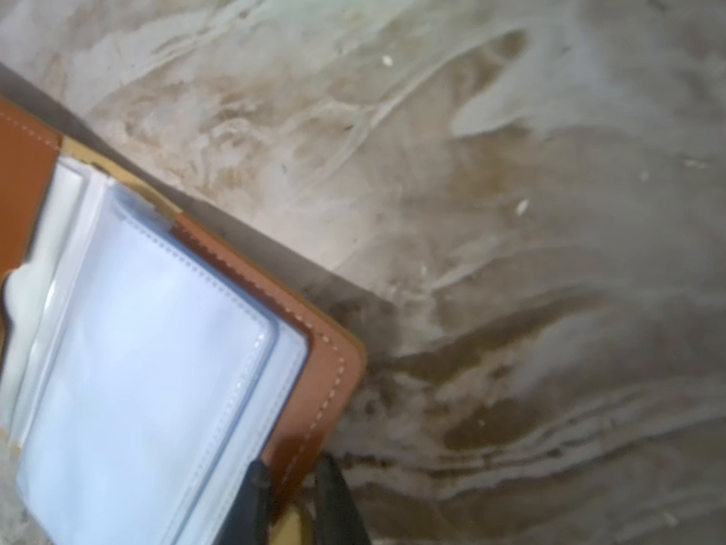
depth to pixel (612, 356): 93mm
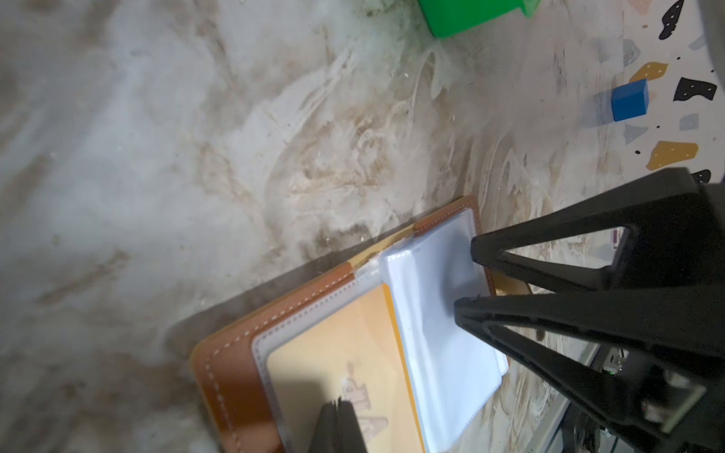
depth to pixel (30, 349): 55mm
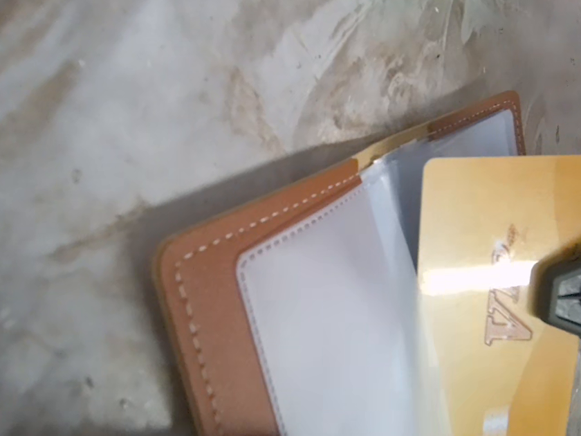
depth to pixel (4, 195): 68mm
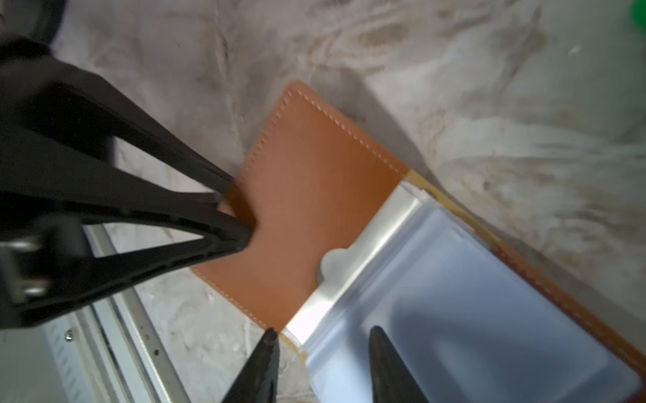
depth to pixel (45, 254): 83mm
